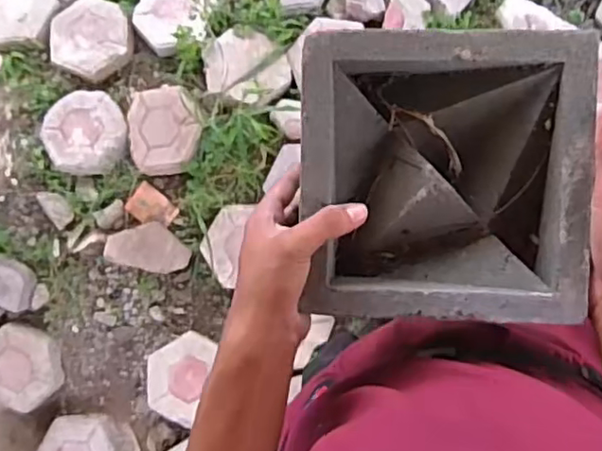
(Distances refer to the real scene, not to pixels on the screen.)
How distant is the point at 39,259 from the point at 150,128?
0.421 m

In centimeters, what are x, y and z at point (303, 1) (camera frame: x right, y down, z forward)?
(0.7, -55.3, 154.4)

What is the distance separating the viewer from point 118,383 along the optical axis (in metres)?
1.552

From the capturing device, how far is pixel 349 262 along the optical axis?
479 mm

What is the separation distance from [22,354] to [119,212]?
407 mm

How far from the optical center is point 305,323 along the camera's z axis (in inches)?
17.88

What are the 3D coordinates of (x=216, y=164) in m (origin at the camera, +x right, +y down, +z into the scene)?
(-0.200, -0.146, 1.493)

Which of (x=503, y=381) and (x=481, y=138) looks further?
(x=481, y=138)

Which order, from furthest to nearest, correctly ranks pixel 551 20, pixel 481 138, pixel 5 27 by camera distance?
pixel 5 27 > pixel 551 20 > pixel 481 138

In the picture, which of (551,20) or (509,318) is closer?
(509,318)

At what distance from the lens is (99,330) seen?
1.573 m

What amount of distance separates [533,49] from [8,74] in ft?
5.033

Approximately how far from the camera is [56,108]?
1.556 m

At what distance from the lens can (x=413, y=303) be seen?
43.0cm

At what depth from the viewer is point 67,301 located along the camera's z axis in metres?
1.567

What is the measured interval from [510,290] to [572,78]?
0.489 feet

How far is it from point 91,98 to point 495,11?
1002 mm

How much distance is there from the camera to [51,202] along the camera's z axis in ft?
5.059

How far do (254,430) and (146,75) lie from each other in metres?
1.313

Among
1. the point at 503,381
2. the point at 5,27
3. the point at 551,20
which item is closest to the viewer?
the point at 503,381

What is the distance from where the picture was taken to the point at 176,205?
153.2 centimetres

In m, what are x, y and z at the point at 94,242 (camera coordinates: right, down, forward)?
(-0.501, 0.042, 1.543)

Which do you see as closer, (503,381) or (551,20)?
(503,381)
